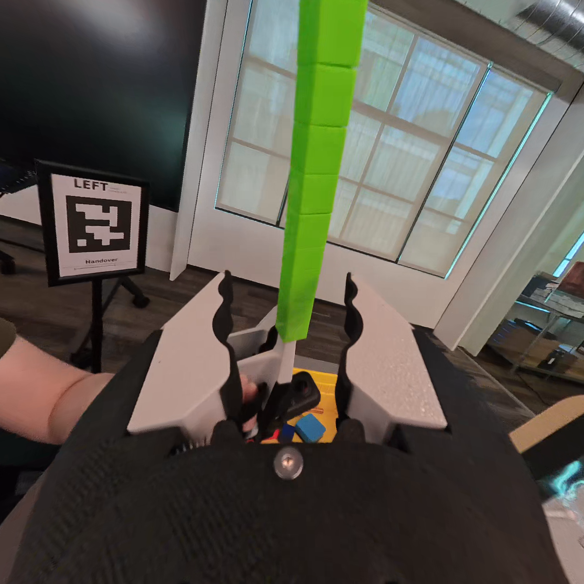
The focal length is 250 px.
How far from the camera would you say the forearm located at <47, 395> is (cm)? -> I'd estimate 34.7 cm.
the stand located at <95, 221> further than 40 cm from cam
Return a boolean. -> True
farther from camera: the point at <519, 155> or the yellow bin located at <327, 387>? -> The point at <519, 155>.
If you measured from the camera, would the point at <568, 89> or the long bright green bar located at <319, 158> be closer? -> That would be the long bright green bar located at <319, 158>.
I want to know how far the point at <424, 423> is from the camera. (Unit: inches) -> It's about 2.4 in away.
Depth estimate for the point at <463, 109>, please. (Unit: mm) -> It's 2479 mm away.
